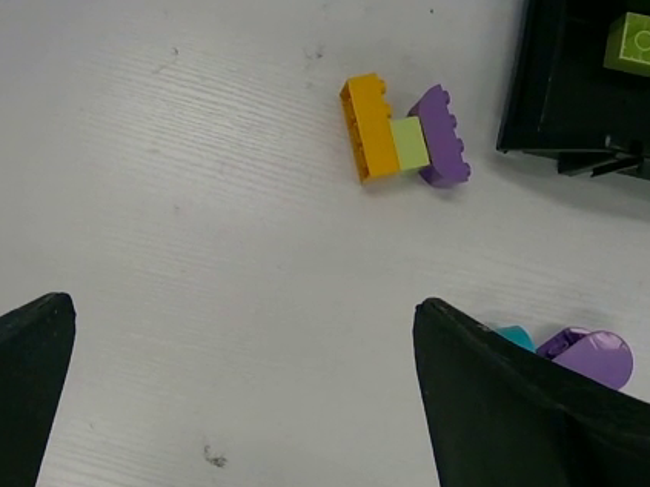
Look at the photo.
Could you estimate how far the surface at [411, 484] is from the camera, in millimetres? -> 395
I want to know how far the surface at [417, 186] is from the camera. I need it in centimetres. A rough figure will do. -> 41
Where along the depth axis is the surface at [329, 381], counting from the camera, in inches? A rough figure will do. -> 15
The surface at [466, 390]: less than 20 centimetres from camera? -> Yep
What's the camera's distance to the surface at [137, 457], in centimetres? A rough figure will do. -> 37
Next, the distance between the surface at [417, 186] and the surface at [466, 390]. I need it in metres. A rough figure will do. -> 0.30
